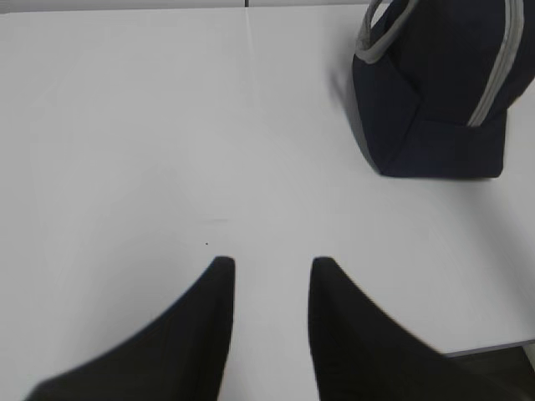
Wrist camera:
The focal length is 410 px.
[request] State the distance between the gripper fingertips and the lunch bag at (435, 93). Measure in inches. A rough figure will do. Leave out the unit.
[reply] 14
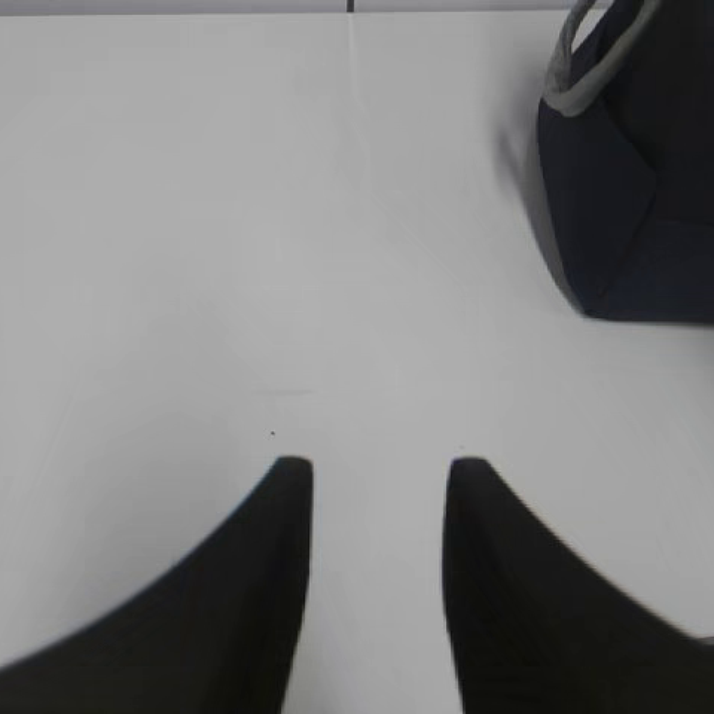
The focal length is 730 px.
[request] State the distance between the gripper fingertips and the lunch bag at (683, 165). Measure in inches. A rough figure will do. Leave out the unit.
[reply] 13
